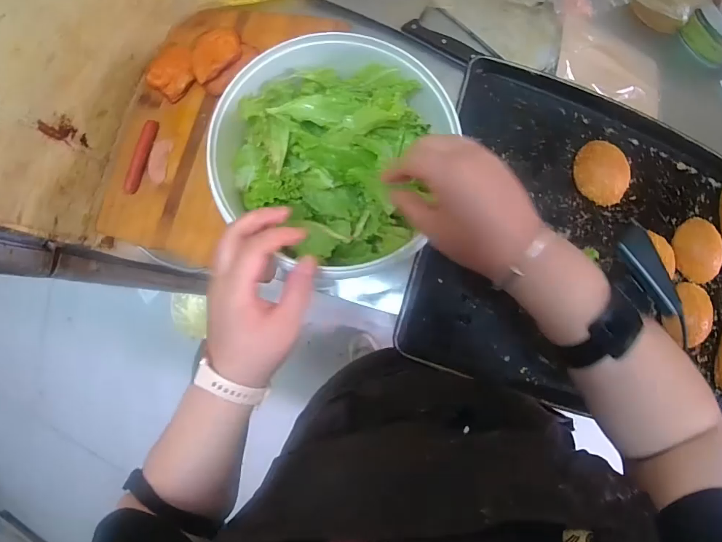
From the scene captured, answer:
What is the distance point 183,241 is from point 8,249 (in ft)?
0.77

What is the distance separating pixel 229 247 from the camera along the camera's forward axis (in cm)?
31.8

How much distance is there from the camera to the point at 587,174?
19.50 inches

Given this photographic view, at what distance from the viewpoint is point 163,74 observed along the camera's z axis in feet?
1.80

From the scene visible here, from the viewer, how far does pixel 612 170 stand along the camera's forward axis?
48.6 centimetres

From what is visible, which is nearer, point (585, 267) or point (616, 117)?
point (585, 267)

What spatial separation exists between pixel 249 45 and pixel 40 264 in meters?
0.41

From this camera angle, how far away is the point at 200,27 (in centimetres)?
56.4

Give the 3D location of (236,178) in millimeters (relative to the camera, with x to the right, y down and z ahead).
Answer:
(-128, -97, 447)

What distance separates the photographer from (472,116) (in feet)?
1.80

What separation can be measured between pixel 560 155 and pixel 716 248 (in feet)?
0.85

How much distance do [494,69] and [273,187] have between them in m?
0.34

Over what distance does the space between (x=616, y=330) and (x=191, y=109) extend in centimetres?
57.0

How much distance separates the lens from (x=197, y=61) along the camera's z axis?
1.797ft

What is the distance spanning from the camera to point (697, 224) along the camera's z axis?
1.565 ft

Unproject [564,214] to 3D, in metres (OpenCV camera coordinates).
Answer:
(0.262, -0.073, 0.531)

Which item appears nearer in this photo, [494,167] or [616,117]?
[494,167]

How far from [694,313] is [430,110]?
417 millimetres

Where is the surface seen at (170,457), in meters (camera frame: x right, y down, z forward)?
(-0.153, 0.152, 0.318)

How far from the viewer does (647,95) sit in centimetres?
53.2
